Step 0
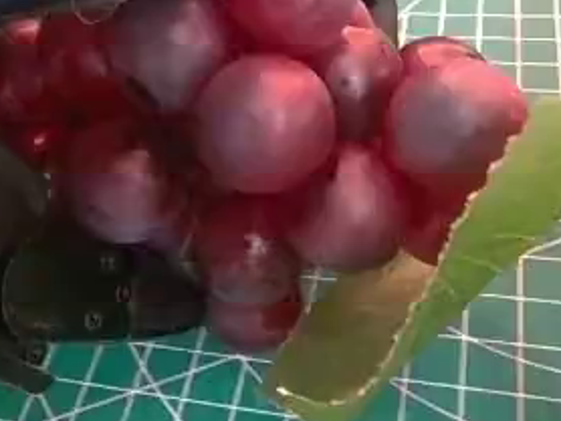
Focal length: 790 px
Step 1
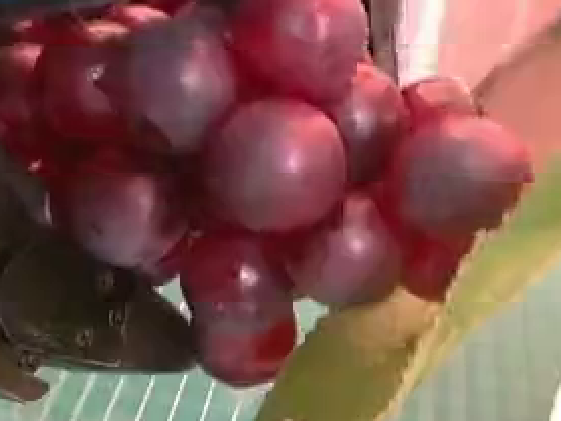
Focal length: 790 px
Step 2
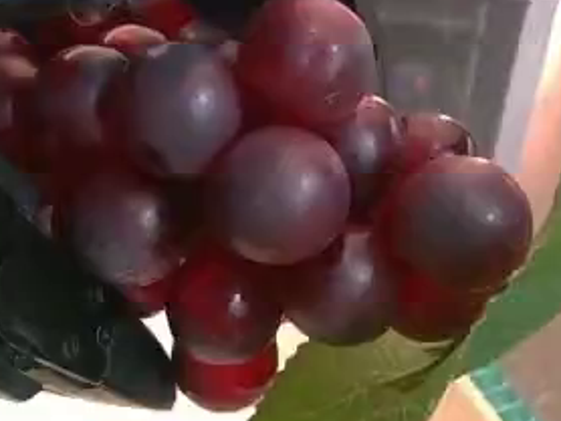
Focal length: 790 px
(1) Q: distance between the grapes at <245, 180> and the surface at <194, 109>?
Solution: approximately 1.2 centimetres
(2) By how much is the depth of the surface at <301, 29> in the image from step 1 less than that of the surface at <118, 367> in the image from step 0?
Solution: 4.6 centimetres
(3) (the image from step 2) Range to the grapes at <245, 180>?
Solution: approximately 11.0 centimetres
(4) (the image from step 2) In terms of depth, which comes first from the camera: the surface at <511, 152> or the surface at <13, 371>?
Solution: the surface at <13, 371>
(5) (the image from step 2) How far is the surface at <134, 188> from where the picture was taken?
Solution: approximately 11.6 centimetres
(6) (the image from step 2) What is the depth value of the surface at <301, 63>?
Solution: approximately 11.0 centimetres
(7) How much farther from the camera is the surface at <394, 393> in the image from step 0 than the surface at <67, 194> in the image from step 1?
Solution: 3.1 centimetres
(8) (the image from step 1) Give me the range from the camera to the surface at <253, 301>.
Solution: approximately 12.0 centimetres
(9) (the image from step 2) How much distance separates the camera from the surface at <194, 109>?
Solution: approximately 11.0 centimetres
